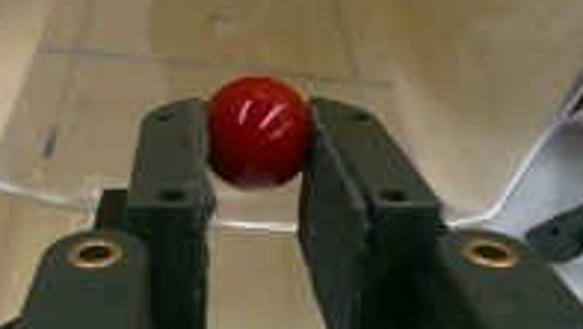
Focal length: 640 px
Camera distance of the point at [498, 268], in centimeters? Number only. 7.6
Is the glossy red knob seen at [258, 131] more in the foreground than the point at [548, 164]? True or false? True.
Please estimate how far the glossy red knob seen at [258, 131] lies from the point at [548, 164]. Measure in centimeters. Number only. 28.1
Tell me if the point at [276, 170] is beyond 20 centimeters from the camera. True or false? False.
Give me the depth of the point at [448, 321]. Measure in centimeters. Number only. 7.4
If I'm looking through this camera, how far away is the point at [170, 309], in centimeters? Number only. 8.0
